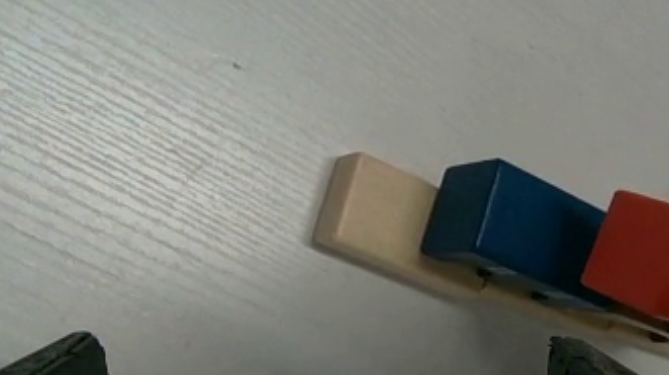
Question: Of the gripper's left or right sides in the wrist camera view, which one has the blue block @ (513, 228)?
Answer: right

Question: Would swinging the camera left bring the blue block @ (513, 228) closer to the middle of the image?
Answer: no

